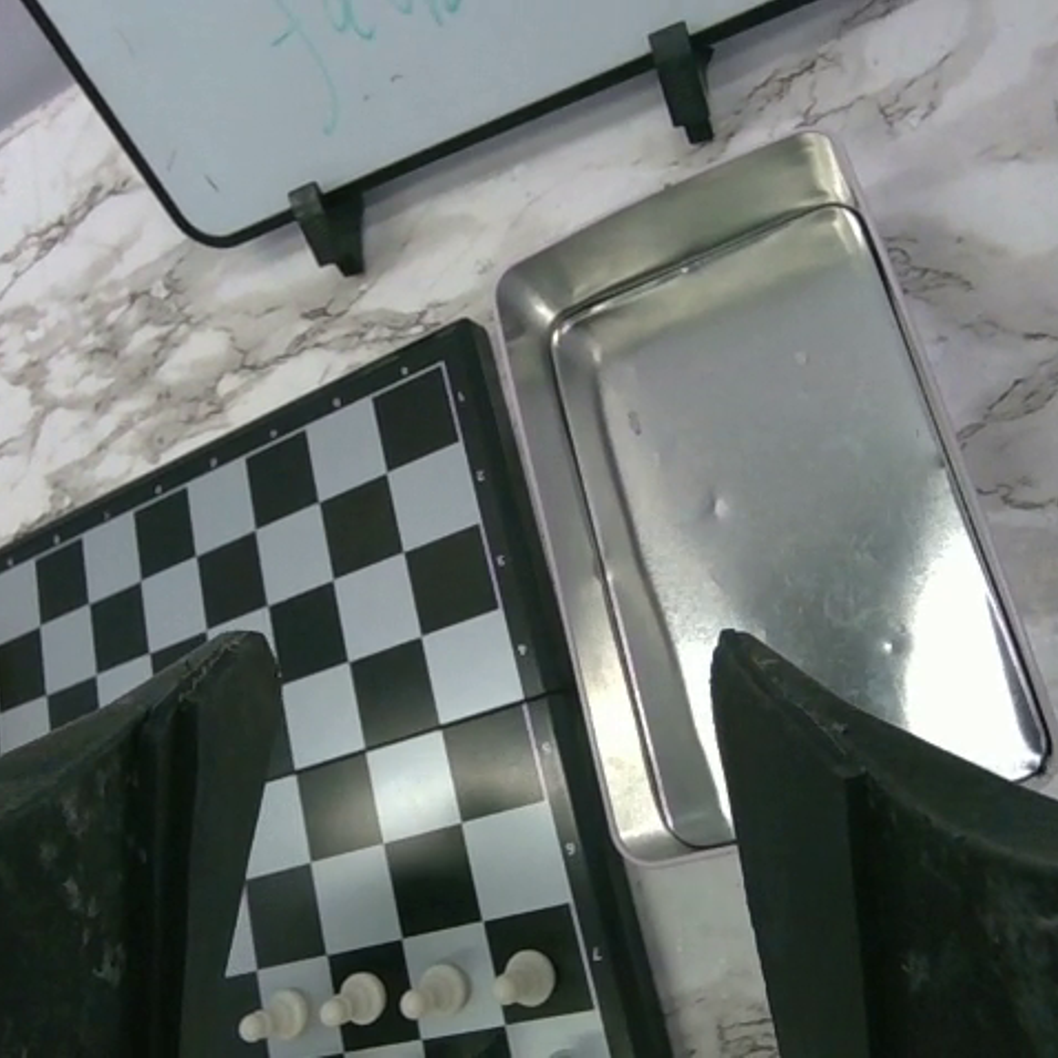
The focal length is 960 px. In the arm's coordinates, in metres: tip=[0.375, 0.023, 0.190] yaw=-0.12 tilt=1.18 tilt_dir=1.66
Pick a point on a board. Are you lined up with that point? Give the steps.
Board: at (333, 536)
Spot straight below the gripper: (754, 720)
Error right in the image ≈ -0.149 m
Error up in the image ≈ 0.072 m
Image right, in the arm's axes = (cos(yaw), sin(yaw)) = (cos(-0.12), sin(-0.12)) = (0.993, -0.120)
Image up, in the arm's axes = (-sin(yaw), cos(yaw)) = (0.120, 0.993)
Move = error right × image right + error up × image up = -0.149 × (0.993, -0.120) + 0.072 × (0.120, 0.993) = (-0.139, 0.089) m
Target = tip + move = (0.375, 0.023) + (-0.139, 0.089) = (0.236, 0.112) m
Distance to move = √((-0.139)² + 0.089²) = 0.165 m
Lined up (within 0.02 m)? 0.165 ≥ 0.02, so no
